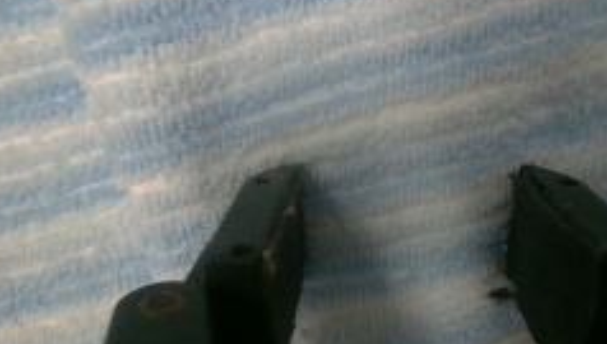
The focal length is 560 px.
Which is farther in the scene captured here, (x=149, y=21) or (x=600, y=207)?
(x=149, y=21)

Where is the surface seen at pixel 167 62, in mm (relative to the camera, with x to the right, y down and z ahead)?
(-23, -19, 97)

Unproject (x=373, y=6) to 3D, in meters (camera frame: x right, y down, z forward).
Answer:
(0.012, -0.028, 0.093)

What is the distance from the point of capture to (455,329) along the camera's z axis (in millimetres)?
97

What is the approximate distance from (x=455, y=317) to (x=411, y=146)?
0.032m

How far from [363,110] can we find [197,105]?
1.13 inches

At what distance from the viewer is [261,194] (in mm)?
90

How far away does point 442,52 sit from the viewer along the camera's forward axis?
0.092 meters

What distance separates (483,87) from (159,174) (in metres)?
0.058

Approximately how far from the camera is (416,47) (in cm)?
9.3

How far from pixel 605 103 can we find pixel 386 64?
38mm

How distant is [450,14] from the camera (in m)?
0.091

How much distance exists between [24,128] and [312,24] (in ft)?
0.180

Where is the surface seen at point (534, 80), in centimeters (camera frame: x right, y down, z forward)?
(3.9, -1.6, 9.1)

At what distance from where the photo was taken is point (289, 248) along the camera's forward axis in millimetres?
85

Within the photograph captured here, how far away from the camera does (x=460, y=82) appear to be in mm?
93

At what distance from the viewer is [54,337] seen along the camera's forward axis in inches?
4.31

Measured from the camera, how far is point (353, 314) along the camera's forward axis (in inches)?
3.92

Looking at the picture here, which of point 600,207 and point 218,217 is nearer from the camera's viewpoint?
point 600,207

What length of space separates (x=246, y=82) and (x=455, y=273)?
5.0 cm
